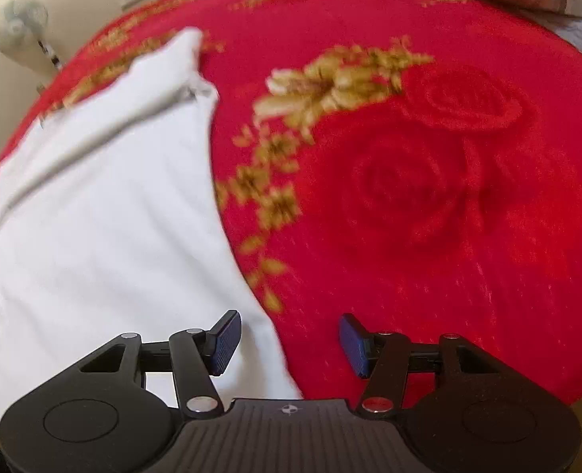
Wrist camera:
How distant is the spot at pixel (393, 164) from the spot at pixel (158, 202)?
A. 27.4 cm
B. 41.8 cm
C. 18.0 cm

C.

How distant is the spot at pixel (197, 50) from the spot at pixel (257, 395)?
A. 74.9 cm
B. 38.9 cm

B.

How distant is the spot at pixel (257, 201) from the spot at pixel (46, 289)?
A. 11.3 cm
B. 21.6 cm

B.

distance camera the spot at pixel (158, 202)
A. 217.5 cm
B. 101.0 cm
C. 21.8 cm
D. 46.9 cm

C.

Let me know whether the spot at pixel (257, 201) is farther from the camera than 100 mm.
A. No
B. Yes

B.

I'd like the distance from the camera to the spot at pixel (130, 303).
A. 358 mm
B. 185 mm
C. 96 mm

B.

